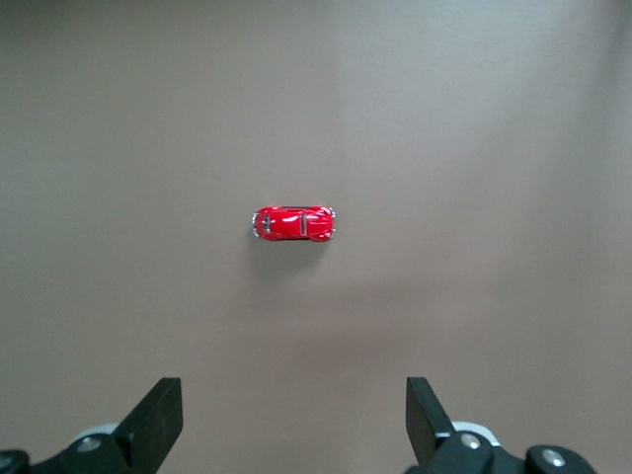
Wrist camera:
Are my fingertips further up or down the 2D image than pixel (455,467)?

In the 2D image, the fingertips appear further up.

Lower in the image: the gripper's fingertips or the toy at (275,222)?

In the image, the gripper's fingertips appear lower than the toy at (275,222).

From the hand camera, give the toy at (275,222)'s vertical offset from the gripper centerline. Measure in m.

About 0.057 metres up.

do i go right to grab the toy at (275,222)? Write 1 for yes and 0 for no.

0

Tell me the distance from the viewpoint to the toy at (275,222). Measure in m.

It's 0.502 metres away.

